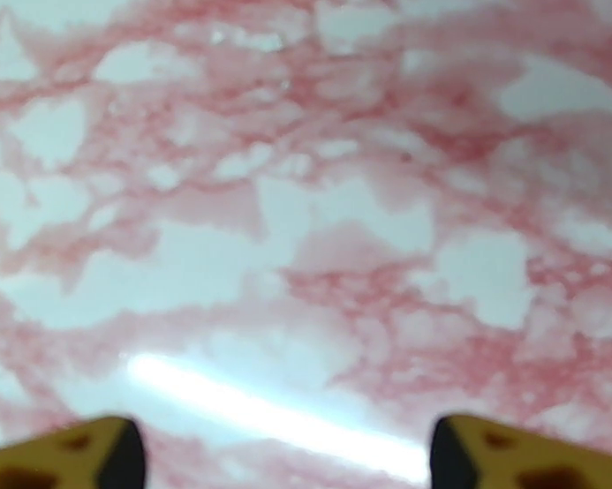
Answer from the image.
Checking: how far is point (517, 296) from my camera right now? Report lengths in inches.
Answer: 9.5 inches
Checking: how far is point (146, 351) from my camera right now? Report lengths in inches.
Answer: 11.7 inches
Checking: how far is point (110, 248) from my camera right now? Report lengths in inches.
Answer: 11.9 inches
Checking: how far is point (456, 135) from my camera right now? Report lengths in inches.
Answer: 9.8 inches
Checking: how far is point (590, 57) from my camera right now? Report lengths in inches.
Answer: 9.0 inches
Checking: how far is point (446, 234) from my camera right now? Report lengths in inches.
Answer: 9.9 inches
